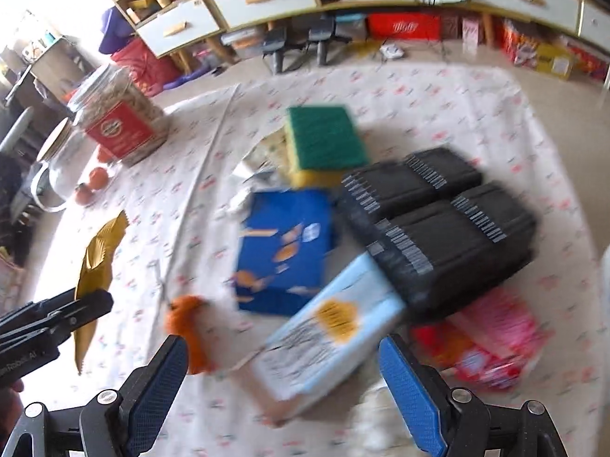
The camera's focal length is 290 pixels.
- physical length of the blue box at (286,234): 4.0 inches.
